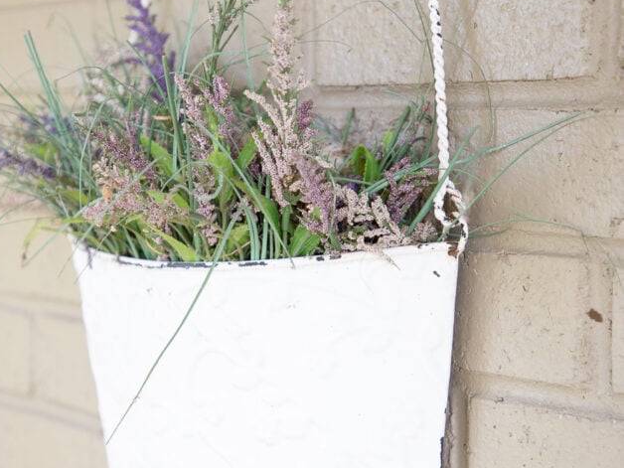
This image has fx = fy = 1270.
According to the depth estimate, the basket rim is 630 mm from the camera.
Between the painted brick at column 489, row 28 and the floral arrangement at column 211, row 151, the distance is 158 mm.
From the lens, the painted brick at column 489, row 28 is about 649 mm away.
